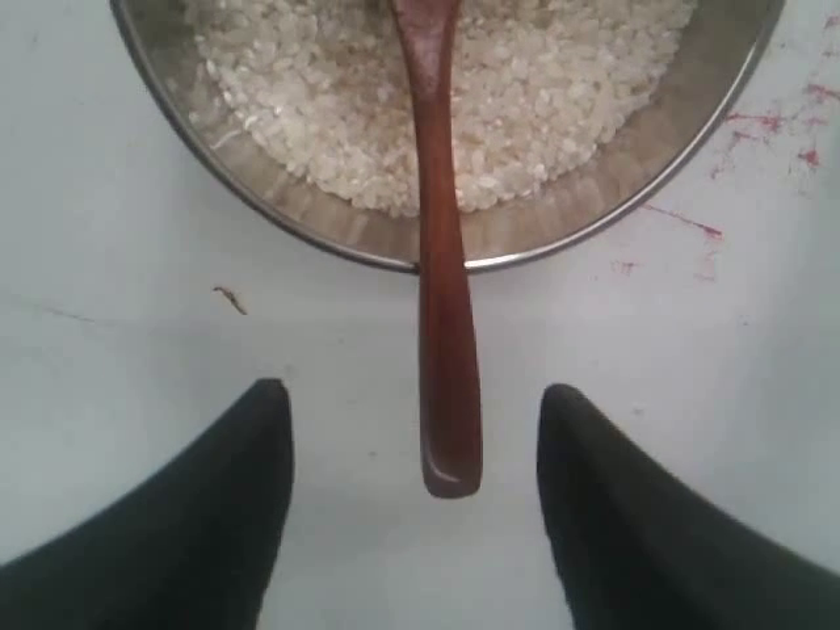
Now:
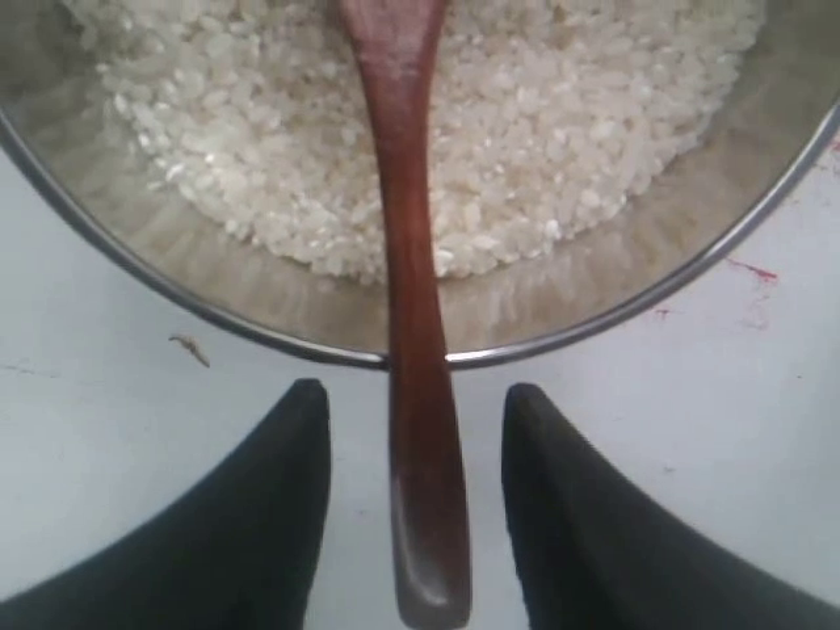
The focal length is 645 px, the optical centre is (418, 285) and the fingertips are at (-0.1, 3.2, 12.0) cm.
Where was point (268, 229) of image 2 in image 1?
[319, 169]
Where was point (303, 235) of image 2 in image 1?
[346, 175]
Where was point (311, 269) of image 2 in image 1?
[351, 204]
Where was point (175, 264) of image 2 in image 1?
[256, 188]
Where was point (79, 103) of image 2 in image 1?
[174, 68]
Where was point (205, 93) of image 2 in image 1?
[275, 60]
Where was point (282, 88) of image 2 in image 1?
[332, 57]
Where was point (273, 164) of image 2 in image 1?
[324, 117]
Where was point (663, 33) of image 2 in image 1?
[621, 15]
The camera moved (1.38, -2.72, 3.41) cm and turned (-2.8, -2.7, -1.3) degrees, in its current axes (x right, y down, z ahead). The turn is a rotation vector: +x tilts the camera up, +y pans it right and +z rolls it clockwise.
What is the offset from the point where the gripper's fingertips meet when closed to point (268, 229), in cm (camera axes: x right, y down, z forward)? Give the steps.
Same point in image 1: (319, 169)
Lens distortion: small
With the camera's turn undone = (319, 169) rotated by (2.8, 2.7, 1.3) degrees = (352, 135)
Disparity in y = 135 - 229 = -94 px
Pixels from centre = 135 - 285 = -150 px
Depth = (focal length * move down - pixels from centre * move ahead) / disparity = (645 * (-2.72) - (-150) * 3.41) / (-94) = (-1754.4 - (-511.5)) / (-94) = -1242.9 / (-94) = 13.2 cm
Right of the camera = (x - centre x) * depth / focal length = (268 - 418) * 13.2 / 645 = -3.1 cm
Down from the camera = (y - centre y) * depth / focal length = (229 - 285) * 13.2 / 645 = -1.1 cm
Offset = (right, down, depth) - fingertips = (-3.1, -1.1, 13.2) - (-0.1, 3.2, 12.0) = (-3.0, -4.3, 1.2) cm
Would closing now pinch that exact spot? no
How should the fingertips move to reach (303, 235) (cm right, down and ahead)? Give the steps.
Same point in image 1: (346, 175)
Lens distortion: small
With the camera's turn undone = (346, 175) rotated by (2.8, 2.7, 1.3) degrees = (379, 142)
Disparity in y = 142 - 235 = -93 px
Pixels from centre = 142 - 285 = -143 px
Depth = (focal length * move down - pixels from centre * move ahead) / disparity = (645 * (-2.72) - (-143) * 3.41) / (-93) = (-1754.4 - (-487.63)) / (-93) = -1266.77 / (-93) = 13.6 cm
Right of the camera = (x - centre x) * depth / focal length = (303 - 418) * 13.6 / 645 = -2.4 cm
Down from the camera = (y - centre y) * depth / focal length = (235 - 285) * 13.6 / 645 = -1.1 cm
Offset = (right, down, depth) - fingertips = (-2.4, -1.1, 13.6) - (-0.1, 3.2, 12.0) = (-2.3, -4.3, 1.6) cm
Would closing now pinch that exact spot? no
